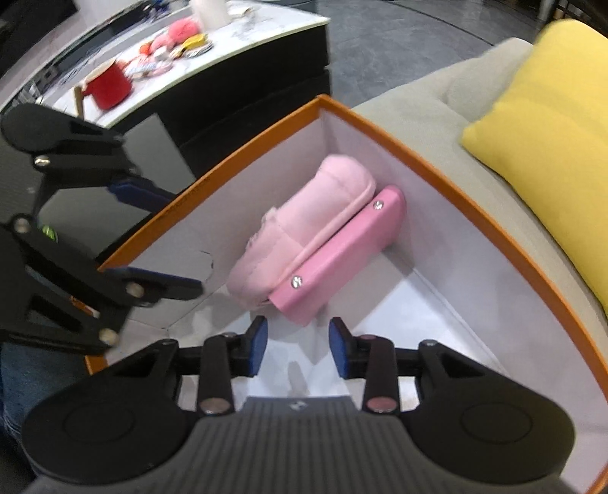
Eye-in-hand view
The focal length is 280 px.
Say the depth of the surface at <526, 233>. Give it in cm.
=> 22.3
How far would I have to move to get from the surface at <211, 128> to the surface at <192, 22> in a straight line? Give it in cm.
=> 32.4
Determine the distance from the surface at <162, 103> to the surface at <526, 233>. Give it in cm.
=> 63.4
